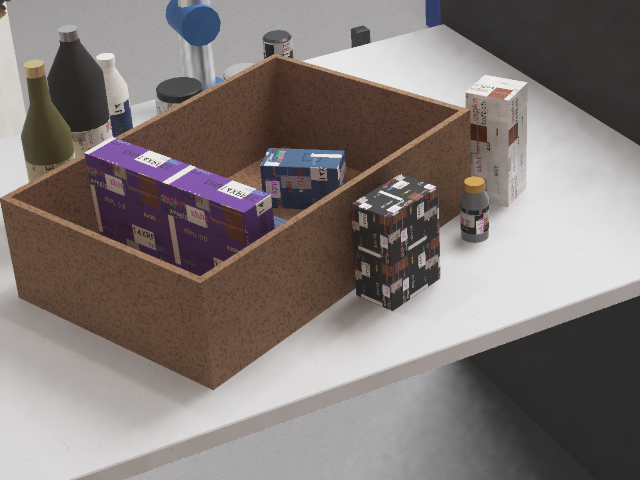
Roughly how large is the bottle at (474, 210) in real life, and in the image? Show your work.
True size ≈ 10.2 cm
Endpoints: (474, 177), (474, 242)
Apparent size = 242 − 177 = 65 px
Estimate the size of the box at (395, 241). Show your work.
True size ≈ 18.5 cm
Endpoints: (394, 178), (397, 307)
Apparent size = √((397 − 394)² + (307 − 178)²) = 129 px
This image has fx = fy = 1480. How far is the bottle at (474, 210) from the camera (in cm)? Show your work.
Depth = focal length × true size / apparent size = 1480 × 10.2 / 65 = 232.2 cm
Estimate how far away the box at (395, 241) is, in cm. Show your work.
Depth = focal length × true size / apparent size = 1480 × 18.5 / 129 = 212.2 cm
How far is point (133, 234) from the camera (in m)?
2.180
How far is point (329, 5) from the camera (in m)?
5.222
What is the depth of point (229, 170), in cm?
249.0
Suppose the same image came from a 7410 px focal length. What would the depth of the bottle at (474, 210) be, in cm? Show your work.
Depth = focal length × true size / apparent size = 7410 × 10.2 / 65 = 1162.8 cm
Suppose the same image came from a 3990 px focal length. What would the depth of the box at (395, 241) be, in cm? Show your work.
Depth = focal length × true size / apparent size = 3990 × 18.5 / 129 = 572.2 cm
